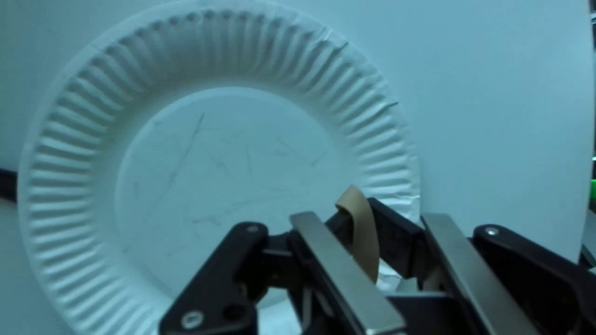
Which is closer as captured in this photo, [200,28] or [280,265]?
[280,265]

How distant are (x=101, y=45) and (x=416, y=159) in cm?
19.4

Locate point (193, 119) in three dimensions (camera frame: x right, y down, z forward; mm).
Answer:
(-64, -29, 202)

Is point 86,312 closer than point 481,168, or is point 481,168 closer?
point 86,312

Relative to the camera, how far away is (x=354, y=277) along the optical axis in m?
0.092

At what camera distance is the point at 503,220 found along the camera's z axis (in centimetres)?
23.4

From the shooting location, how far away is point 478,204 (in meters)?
0.230

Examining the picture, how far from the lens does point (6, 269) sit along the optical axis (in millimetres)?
199

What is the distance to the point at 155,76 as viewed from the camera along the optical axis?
0.192 metres

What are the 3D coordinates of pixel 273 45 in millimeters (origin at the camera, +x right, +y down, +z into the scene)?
(-16, -72, 197)

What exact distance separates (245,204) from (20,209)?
12.0 cm

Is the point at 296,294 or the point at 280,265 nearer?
the point at 280,265

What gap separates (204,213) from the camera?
0.210 meters

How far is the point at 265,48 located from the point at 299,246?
12.8 cm

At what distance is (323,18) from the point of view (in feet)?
0.668

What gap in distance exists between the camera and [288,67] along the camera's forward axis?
20.3 cm

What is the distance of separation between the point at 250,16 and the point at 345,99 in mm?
73

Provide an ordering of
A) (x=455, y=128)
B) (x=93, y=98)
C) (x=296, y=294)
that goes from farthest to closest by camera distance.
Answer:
(x=455, y=128), (x=93, y=98), (x=296, y=294)

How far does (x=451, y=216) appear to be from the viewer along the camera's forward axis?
0.228 meters

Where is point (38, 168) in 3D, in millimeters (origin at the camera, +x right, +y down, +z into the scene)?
(-142, -1, 186)

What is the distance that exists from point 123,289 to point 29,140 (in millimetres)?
97

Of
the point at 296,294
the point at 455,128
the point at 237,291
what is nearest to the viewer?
the point at 237,291

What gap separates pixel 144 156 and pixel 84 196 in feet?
0.131
